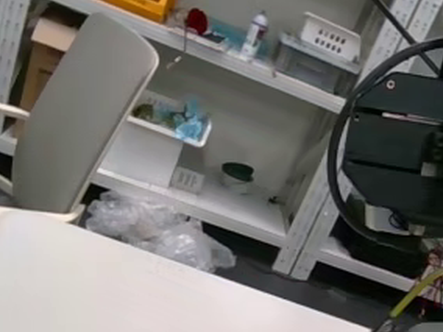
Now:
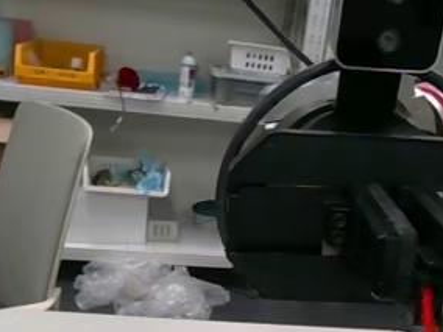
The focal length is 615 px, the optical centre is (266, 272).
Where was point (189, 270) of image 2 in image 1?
[203, 225]
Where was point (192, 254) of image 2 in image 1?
[210, 211]
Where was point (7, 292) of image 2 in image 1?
[29, 195]
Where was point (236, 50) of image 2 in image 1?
[310, 23]
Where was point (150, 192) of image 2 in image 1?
[187, 139]
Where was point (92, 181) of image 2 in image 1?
[134, 112]
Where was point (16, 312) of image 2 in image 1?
[39, 217]
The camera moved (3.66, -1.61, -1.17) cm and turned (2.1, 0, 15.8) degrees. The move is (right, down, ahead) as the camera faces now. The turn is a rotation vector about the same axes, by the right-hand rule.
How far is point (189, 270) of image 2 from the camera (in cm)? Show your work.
Same point in image 1: (203, 225)
Lens distortion: small
Without the rotation = (203, 225) rotated by (-2.1, 0, -15.8) degrees = (196, 266)
Disparity in x = 196 - 189 = 7 px, too small to triangulate
Estimated depth ≈ 320.8 cm
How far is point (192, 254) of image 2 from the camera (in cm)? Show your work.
Same point in image 1: (210, 211)
Lens distortion: small
Without the rotation = (210, 211) rotated by (-2.1, 0, -15.8) degrees = (199, 251)
Disparity in x = 199 - 192 = 7 px, too small to triangulate
Estimated depth ≈ 309.3 cm
